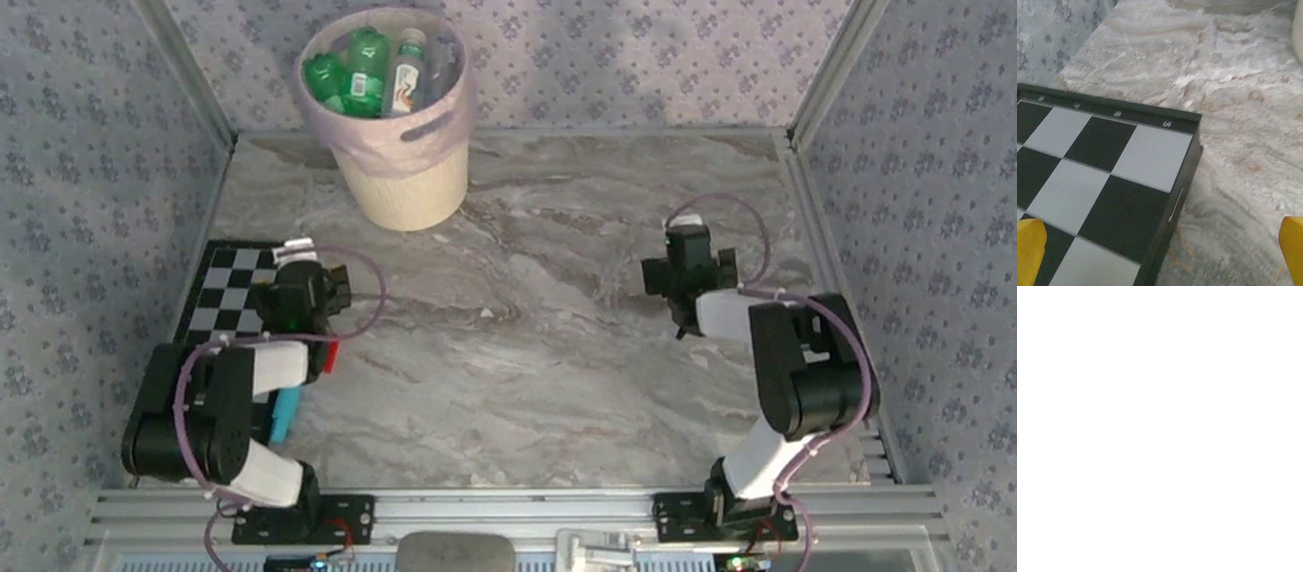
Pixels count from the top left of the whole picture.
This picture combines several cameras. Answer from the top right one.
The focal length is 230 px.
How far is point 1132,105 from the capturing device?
173mm

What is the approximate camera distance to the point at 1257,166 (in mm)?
173

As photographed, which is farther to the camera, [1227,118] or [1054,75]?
[1054,75]

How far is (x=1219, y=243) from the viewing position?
0.148 m

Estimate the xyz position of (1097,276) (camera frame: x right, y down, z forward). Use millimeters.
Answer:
(-30, 64, 112)

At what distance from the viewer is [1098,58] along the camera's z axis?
29.7 centimetres

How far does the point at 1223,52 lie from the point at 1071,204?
21.9 centimetres

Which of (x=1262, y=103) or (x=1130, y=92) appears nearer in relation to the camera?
(x=1262, y=103)

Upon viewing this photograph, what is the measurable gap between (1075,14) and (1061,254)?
372 mm

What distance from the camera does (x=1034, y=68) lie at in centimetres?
31.5

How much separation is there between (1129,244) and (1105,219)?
20 mm

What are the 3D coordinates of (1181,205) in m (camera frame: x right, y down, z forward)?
(0.015, 0.043, 0.159)

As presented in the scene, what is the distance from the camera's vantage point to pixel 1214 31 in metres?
0.282

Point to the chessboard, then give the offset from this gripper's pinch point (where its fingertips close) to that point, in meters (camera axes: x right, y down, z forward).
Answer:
(1084, 172), offset (-0.049, -0.016, 0.055)

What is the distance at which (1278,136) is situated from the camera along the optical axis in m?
0.185

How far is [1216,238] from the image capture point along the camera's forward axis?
150mm

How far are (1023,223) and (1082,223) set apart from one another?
0.154 feet

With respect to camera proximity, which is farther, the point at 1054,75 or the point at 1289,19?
the point at 1054,75
